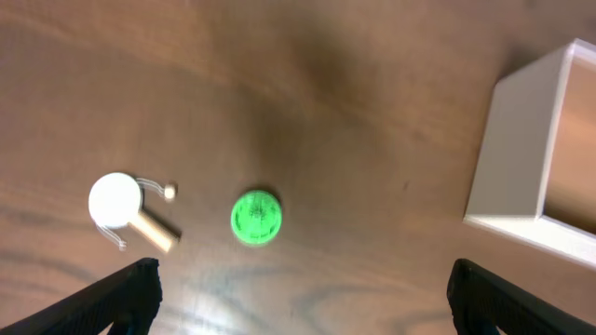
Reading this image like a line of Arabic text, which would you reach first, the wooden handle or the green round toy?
the green round toy

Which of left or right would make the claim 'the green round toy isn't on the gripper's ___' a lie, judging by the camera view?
left

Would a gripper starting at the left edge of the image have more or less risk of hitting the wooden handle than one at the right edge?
more

